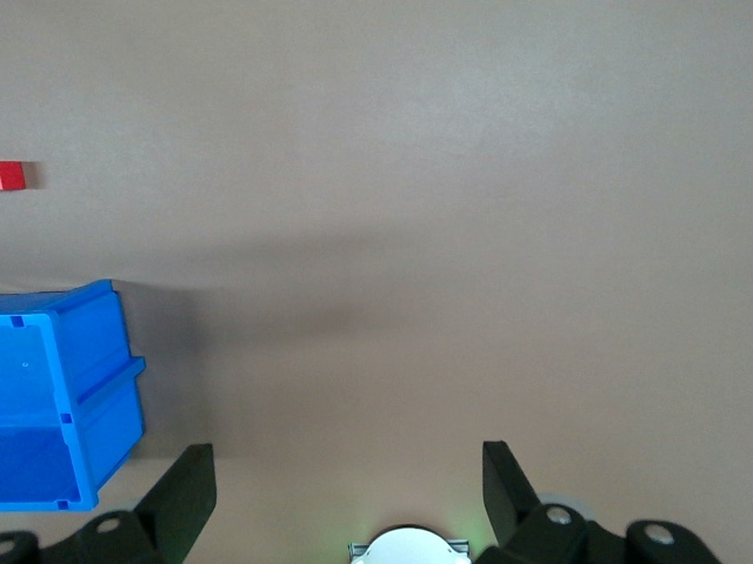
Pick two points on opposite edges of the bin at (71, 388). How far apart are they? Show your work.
Actual span ≈ 26.3 cm
Edges: (72, 289), (72, 510)
Span in the image = 510 - 289 = 221 px
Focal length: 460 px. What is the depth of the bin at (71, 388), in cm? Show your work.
Depth = focal length * actual span / span in the image = 460 * 26.3 / 221 = 54.7 cm
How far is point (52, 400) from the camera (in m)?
0.666
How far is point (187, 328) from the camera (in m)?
0.633
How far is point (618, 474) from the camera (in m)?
0.660
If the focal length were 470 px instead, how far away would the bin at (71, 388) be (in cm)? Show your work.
Depth = focal length * actual span / span in the image = 470 * 26.3 / 221 = 55.9 cm
